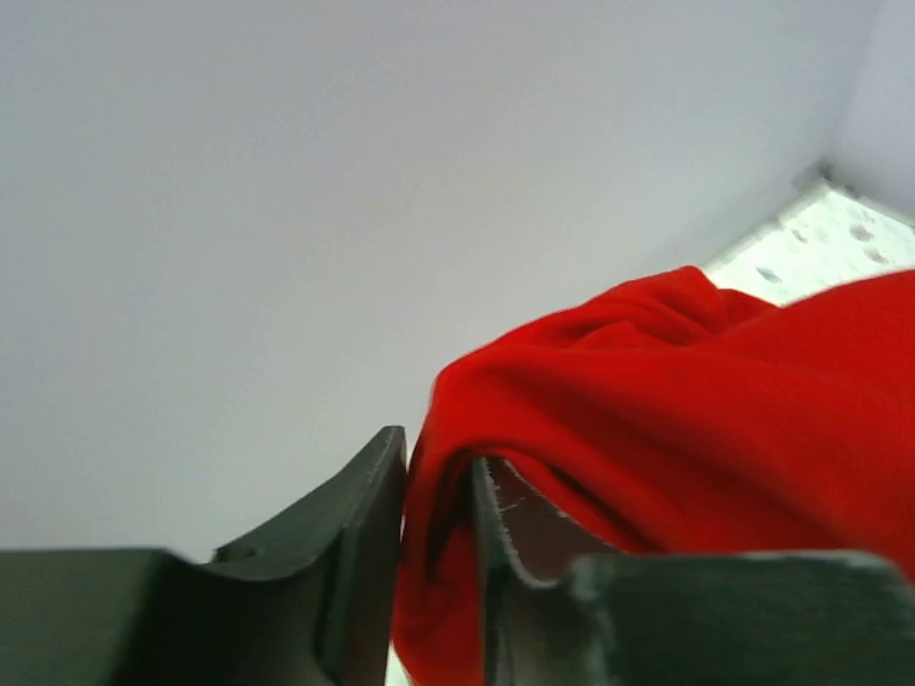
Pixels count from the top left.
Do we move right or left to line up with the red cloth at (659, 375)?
Measured against the claw, the red cloth at (659, 375) lies right.
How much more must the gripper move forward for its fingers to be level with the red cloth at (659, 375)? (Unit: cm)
The remaining forward travel before the fingers are even with the red cloth at (659, 375) is 1.6 centimetres.
